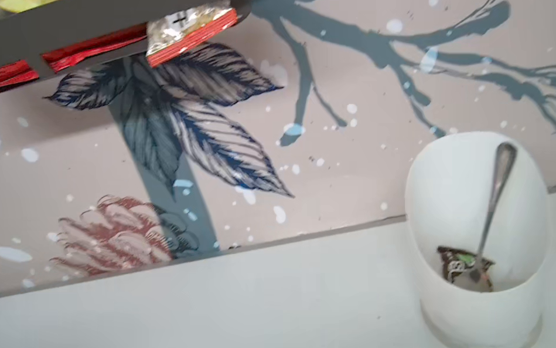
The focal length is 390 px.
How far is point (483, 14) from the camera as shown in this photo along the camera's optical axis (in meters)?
0.500

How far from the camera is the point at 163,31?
338 mm

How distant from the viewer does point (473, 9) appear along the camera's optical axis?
1.631 ft

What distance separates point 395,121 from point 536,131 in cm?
20.1

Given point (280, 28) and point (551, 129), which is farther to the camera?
point (551, 129)

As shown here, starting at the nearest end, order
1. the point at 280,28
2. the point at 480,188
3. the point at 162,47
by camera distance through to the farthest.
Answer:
the point at 162,47
the point at 480,188
the point at 280,28

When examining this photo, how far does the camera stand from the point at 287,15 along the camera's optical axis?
511 millimetres

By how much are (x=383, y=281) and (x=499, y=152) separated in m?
0.207

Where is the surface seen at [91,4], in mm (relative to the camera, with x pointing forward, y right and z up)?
(329, -152, 128)

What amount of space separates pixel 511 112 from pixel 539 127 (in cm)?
4.8

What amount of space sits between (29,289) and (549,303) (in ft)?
2.688

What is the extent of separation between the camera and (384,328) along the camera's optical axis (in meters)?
0.437

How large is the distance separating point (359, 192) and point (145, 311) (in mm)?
358

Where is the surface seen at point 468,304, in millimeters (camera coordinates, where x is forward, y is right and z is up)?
(332, 165, -105)

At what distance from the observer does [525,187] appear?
0.344m

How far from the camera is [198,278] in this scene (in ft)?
1.934

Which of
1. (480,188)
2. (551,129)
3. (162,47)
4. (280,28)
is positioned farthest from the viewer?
(551,129)

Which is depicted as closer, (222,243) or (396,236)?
(396,236)

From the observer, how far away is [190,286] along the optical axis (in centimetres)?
58.1

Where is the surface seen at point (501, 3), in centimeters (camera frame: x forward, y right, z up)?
(49.2, 27.9, 19.6)

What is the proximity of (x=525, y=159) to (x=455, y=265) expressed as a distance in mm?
128

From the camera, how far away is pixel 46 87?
568mm
